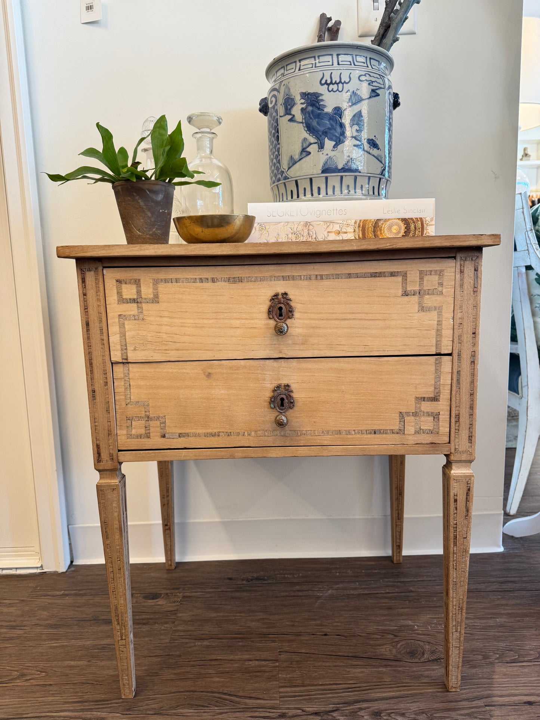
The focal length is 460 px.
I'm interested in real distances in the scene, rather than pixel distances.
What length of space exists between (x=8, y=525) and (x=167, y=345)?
87 centimetres

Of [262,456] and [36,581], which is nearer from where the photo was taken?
[262,456]

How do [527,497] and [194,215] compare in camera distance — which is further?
[527,497]

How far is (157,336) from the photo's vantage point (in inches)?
28.7

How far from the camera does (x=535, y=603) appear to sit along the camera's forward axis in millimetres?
1034

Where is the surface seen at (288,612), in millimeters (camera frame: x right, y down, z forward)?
(41, 561, 1023)

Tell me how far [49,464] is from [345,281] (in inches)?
36.0

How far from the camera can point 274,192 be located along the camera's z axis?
0.95 meters

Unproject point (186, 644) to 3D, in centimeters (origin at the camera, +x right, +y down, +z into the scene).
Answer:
(-17, 58, 94)

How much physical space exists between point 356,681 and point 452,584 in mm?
260

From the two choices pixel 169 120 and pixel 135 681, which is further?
pixel 169 120

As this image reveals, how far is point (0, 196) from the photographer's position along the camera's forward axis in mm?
1113

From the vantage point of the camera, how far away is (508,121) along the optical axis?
110 centimetres

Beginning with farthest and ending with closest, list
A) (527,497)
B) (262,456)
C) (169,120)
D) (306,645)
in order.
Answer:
(527,497) > (169,120) > (306,645) > (262,456)

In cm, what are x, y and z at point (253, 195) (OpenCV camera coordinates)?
(-4, -40, 113)

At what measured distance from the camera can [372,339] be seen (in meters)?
0.73

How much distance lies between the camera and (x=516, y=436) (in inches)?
86.7

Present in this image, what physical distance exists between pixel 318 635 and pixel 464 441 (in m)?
0.53

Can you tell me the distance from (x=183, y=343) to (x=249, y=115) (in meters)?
0.68

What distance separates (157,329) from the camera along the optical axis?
0.73 metres

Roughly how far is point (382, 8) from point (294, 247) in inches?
30.3

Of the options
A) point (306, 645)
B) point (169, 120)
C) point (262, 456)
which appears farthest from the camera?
point (169, 120)

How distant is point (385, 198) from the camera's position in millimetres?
886
